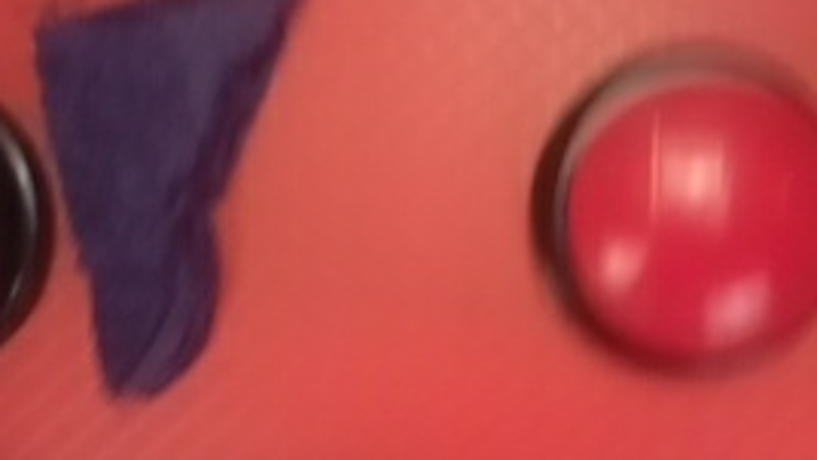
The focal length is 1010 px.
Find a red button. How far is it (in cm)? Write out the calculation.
Pixel: (705, 208)
Edge pixels: (702, 71), (702, 360)
Apparent size = 360 - 71 = 289 px
Real size ≈ 7.4 cm
Distance from the camera = focal length * real size / apparent size = 1010 * 7.4 / 289 = 25.9 cm
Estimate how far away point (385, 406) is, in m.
0.29
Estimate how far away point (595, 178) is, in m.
0.26
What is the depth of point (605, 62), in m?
0.28
